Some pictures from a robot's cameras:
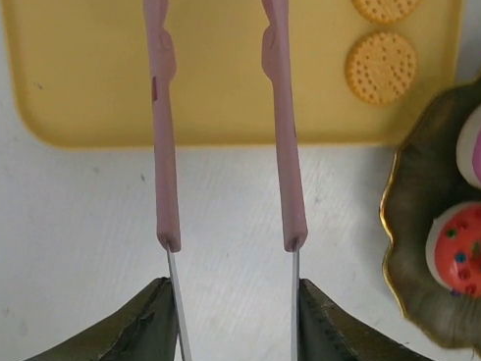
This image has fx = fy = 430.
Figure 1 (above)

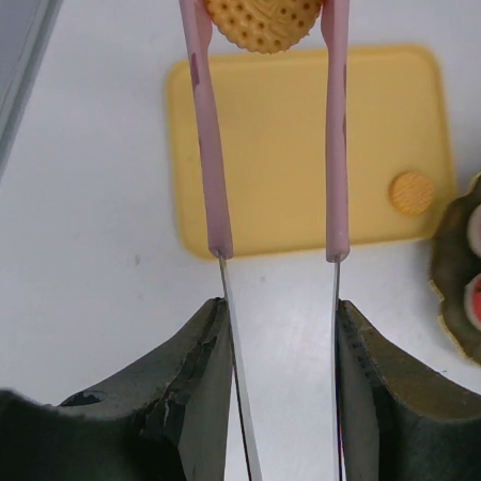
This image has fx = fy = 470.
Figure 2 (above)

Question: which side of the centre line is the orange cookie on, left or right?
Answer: right

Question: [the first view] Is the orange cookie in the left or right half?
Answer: right

